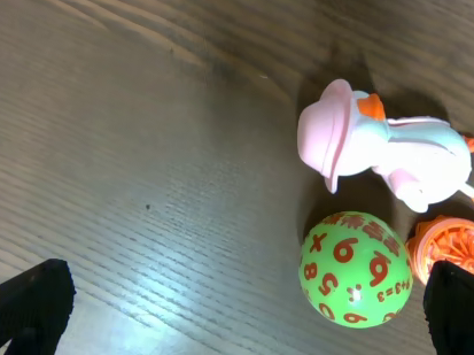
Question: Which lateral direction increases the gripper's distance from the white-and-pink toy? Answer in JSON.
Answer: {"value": "left"}

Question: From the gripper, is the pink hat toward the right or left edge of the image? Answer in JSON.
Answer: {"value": "right"}

